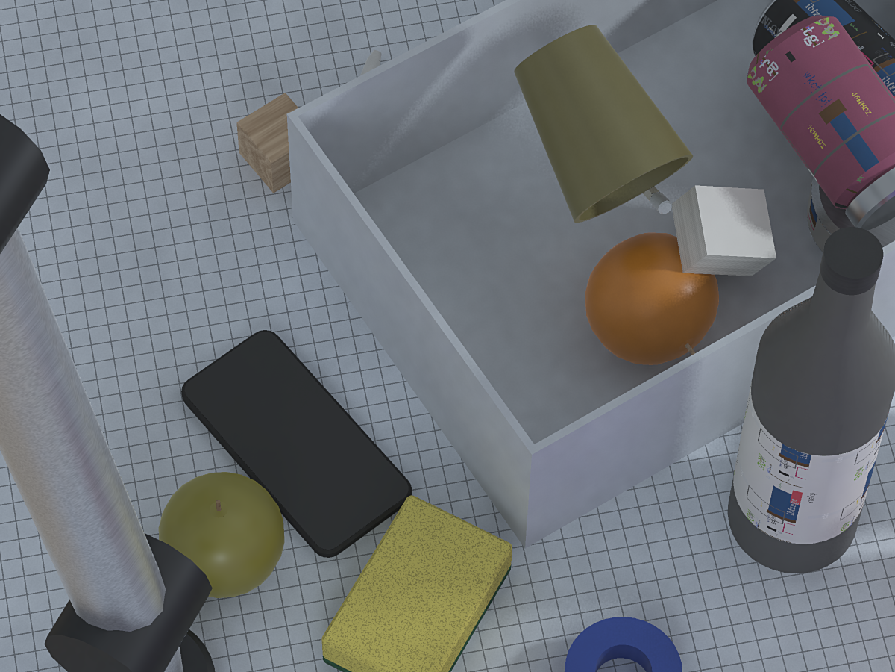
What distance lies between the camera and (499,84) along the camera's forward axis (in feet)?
6.642

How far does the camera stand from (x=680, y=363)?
6.040 ft

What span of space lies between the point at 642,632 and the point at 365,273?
26.5 cm

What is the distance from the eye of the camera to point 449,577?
1875 millimetres

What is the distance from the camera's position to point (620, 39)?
2069 millimetres

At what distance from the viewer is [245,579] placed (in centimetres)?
186.2

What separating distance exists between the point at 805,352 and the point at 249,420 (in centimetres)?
37.6

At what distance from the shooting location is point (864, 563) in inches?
75.41

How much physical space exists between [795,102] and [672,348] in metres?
0.159

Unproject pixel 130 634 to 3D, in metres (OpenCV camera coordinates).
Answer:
(-0.165, 0.155, 1.726)

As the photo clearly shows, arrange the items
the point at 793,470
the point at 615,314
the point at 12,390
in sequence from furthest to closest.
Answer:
the point at 615,314 → the point at 793,470 → the point at 12,390

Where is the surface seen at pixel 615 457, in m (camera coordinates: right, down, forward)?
(0.096, 0.069, 1.886)

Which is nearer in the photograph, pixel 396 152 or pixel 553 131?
pixel 553 131

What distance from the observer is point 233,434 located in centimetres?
194.2

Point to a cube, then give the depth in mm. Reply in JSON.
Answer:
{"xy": [268, 141], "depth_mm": 2007}

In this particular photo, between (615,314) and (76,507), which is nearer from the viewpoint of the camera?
(76,507)

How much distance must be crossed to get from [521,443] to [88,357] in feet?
0.991

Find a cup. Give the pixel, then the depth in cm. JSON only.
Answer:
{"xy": [597, 123], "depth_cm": 187.4}

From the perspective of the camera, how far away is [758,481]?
6.035ft
